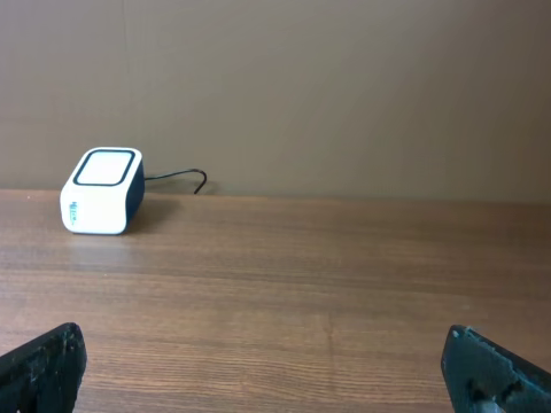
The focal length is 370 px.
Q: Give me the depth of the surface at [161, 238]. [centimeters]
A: About 50.1 centimeters from the camera.
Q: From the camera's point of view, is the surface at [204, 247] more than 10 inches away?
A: yep
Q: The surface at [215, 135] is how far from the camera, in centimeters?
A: That's 60.6 centimeters.
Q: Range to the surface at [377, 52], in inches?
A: It's roughly 21.8 inches from the lens.
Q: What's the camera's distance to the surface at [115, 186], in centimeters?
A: 49.3 centimeters, roughly.
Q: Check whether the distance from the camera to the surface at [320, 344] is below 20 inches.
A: yep
